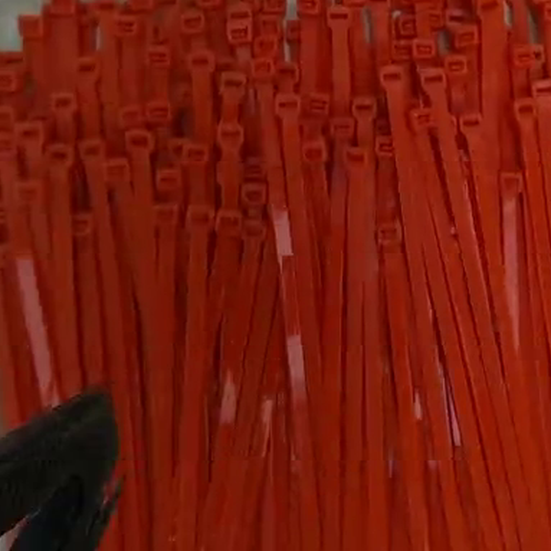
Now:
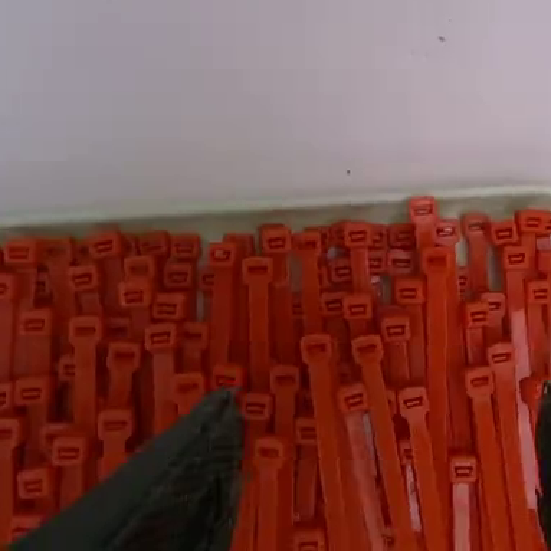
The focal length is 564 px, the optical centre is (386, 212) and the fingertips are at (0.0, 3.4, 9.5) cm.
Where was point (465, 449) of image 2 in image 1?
[513, 164]
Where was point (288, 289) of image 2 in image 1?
[364, 37]
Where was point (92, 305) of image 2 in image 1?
[200, 47]
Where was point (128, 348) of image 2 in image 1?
[237, 77]
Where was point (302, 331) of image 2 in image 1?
[376, 72]
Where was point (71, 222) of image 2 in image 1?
out of view
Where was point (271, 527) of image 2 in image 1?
[359, 216]
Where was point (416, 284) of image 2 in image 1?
[472, 28]
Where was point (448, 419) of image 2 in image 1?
[498, 142]
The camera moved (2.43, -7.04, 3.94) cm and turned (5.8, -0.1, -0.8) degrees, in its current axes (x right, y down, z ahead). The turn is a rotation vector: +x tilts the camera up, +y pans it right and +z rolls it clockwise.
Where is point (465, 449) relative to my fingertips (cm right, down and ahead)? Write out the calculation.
Match in image 1: (513, 164)
Lens distortion: small
Corrected for the turn = (513, 164) rotated by (-5.8, 0.1, 0.8) degrees = (514, 223)
Parallax in y = 223 - 449 = -226 px
Pixels from centre = 223 - 212 = 11 px
Depth = (focal length · move down - pixels from centre · move ahead) / parallax = (564 · (-7.04) - 11 · 3.94) / (-226) = (-3970.56 - 43.34) / (-226) = -4013.9 / (-226) = 17.8 cm
Right of the camera = (x - centre x) · depth / focal length = (465 - 386) · 17.8 / 564 = 2.5 cm
Down from the camera = (y - centre y) · depth / focal length = (449 - 212) · 17.8 / 564 = 7.5 cm
Offset = (right, down, depth) - fingertips = (2.5, 7.5, 17.8) - (0.0, 3.4, 9.5) = (2.5, 4.1, 8.3) cm
Between the fingers? no
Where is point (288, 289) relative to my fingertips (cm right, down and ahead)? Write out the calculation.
Match in image 1: (364, 37)
Lens distortion: small
Corrected for the turn = (364, 37) rotated by (-5.8, 0.1, 0.8) degrees = (368, 98)
Parallax in y = 98 - 289 = -191 px
Pixels from centre = 98 - 212 = -114 px
Depth = (focal length · move down - pixels from centre · move ahead) / parallax = (564 · (-7.04) - (-114) · 3.94) / (-191) = (-3970.56 - (-449.16)) / (-191) = -3521.4 / (-191) = 18.4 cm
Right of the camera = (x - centre x) · depth / focal length = (288 - 386) · 18.4 / 564 = -3.2 cm
Down from the camera = (y - centre y) · depth / focal length = (289 - 212) · 18.4 / 564 = 2.5 cm
Offset = (right, down, depth) - fingertips = (-3.2, 2.5, 18.4) - (0.0, 3.4, 9.5) = (-3.2, -0.9, 8.9) cm
Between the fingers? no
